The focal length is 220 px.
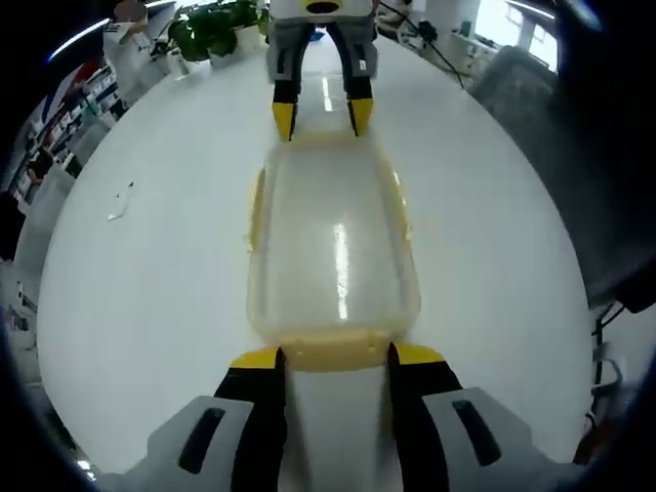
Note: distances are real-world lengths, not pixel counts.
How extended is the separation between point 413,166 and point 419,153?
0.03 m

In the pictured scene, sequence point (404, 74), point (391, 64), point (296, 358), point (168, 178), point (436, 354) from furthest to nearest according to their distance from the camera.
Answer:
point (391, 64)
point (404, 74)
point (168, 178)
point (296, 358)
point (436, 354)

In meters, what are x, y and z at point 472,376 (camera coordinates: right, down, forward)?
(0.095, 0.091, 0.108)

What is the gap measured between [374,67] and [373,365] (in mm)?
239

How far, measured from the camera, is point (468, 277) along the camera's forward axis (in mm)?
140

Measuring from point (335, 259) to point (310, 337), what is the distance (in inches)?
2.17

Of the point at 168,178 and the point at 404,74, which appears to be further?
the point at 404,74

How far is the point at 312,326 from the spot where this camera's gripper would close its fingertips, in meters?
0.01

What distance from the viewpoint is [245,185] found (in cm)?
18.4

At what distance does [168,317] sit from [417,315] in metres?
0.19

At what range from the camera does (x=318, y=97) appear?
0.842ft

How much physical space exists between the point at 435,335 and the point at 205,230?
197mm

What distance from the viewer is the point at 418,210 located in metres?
0.17

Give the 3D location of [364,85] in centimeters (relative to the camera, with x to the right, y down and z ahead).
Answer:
(2.8, -15.0, 16.2)

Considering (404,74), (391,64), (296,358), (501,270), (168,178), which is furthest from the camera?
(391,64)

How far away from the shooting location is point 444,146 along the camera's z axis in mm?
206

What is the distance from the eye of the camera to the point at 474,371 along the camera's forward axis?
11.0 cm

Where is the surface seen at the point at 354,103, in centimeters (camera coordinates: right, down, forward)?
(1.8, -13.3, 17.1)

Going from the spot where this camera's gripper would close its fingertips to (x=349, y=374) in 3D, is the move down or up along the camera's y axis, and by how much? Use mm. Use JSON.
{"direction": "down", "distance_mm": 28}

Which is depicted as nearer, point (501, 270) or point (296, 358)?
point (296, 358)

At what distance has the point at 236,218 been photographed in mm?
168

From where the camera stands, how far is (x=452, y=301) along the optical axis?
133 mm

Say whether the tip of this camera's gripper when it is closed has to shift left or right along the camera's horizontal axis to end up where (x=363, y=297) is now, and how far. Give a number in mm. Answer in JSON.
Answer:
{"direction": "right", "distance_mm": 21}

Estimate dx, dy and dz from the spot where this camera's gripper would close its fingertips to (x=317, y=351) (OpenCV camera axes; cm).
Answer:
(-0.7, 0.8, -1.4)

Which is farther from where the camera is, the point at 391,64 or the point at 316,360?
the point at 391,64

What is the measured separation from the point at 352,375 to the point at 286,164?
180mm

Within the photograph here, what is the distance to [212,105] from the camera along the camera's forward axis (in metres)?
0.28
